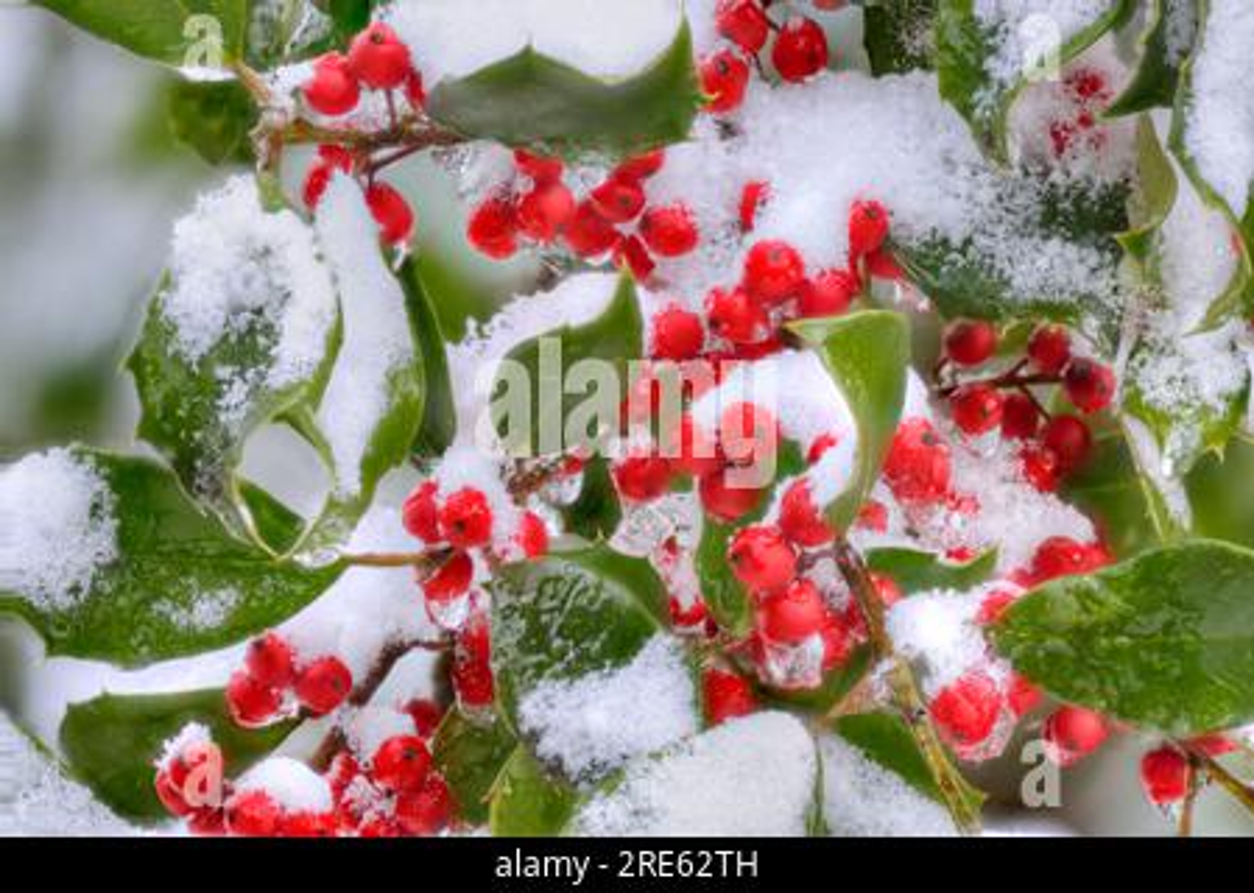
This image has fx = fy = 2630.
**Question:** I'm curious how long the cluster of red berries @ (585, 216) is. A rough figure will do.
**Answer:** 3 cm

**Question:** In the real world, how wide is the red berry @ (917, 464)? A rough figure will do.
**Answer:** 1 cm

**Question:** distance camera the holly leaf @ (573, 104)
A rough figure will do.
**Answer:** 34 cm

